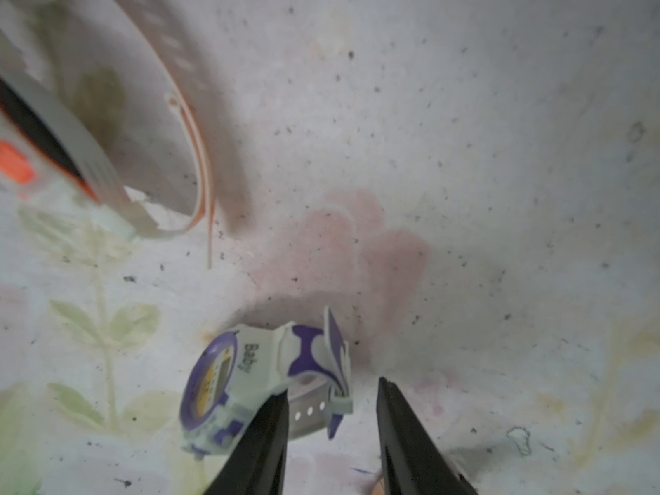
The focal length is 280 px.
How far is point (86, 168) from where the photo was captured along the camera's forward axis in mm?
61

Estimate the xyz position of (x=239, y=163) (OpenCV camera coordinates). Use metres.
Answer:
(-0.026, -0.023, 0.081)

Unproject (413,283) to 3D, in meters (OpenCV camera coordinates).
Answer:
(0.028, 0.011, 0.094)

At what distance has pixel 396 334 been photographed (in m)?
0.101

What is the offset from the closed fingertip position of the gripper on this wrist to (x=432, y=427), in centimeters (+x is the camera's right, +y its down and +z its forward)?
(4.2, 2.1, 2.1)

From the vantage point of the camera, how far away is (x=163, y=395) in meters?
0.112

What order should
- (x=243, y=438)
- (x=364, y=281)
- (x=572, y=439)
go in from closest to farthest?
(x=243, y=438) → (x=364, y=281) → (x=572, y=439)

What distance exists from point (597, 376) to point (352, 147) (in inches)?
4.89

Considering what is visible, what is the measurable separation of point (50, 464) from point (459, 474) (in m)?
0.182

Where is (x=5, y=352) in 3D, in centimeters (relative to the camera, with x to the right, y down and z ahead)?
(-12.3, 3.7, 10.5)

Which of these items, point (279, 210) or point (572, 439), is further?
point (572, 439)

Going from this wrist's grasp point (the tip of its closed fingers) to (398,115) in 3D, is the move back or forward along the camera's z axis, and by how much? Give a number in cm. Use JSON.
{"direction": "back", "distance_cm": 1.9}

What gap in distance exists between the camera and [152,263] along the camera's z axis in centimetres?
9.2

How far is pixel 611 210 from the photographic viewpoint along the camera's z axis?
85 mm

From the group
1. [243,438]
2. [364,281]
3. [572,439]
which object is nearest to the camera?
[243,438]

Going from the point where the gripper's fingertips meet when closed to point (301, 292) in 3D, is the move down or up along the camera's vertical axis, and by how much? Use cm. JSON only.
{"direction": "up", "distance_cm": 3.5}

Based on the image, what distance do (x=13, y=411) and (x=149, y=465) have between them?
58mm

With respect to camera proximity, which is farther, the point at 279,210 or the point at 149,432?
the point at 149,432

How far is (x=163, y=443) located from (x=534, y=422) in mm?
157

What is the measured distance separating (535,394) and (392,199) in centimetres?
9.6

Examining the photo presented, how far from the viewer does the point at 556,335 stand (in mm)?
101

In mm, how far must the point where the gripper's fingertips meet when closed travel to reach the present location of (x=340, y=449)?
42

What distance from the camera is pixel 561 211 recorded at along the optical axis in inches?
3.37

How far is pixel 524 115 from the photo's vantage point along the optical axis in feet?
0.251

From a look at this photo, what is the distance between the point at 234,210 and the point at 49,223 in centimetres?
6.0

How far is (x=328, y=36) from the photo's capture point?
70 millimetres

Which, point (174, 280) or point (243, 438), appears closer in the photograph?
point (243, 438)
